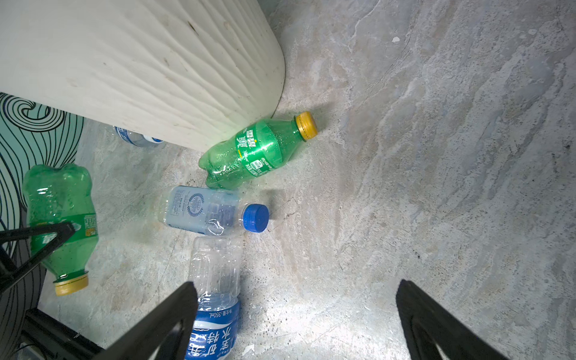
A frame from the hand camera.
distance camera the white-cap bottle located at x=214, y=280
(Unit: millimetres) It's roughly 230 mm from the lens.
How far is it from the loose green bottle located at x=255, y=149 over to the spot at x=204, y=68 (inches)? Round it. 3 in or so.
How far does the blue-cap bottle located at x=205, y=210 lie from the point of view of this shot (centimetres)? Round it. Close to 25 cm.
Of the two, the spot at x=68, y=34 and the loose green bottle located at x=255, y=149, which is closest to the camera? The spot at x=68, y=34 is closer.
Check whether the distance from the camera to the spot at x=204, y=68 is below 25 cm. Yes
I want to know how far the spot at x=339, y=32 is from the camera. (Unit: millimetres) Roughly 286 mm.
